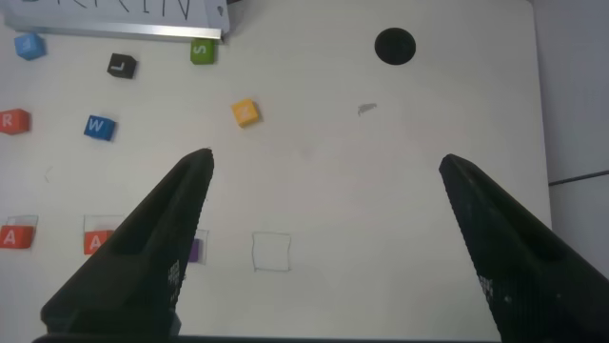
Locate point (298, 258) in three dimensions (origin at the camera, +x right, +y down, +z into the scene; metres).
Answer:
(-0.005, 0.108, 0.399)

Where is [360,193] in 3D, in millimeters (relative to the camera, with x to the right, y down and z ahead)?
(77, 25, 411)

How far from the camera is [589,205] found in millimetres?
366

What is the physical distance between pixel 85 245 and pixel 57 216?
2.67 inches

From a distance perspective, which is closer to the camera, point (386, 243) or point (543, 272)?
point (543, 272)

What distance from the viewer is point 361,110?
0.430 m

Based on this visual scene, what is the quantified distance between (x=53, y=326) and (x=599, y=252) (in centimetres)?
49.6

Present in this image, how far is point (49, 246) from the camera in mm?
413

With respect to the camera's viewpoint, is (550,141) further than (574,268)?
Yes

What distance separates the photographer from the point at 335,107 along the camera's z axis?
43.2cm

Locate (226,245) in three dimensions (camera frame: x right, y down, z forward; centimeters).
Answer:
(-9.9, 9.2, 40.5)

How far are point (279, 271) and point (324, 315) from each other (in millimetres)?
79

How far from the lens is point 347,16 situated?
0.453m

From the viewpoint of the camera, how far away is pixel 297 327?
38.5cm

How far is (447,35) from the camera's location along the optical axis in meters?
0.443

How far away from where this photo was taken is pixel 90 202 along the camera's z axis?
422mm

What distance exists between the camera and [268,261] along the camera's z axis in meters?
0.400

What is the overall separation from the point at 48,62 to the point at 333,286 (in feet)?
1.736

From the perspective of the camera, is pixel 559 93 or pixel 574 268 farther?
pixel 559 93

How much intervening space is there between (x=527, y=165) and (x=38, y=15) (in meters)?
0.725

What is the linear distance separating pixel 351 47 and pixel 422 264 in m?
0.314
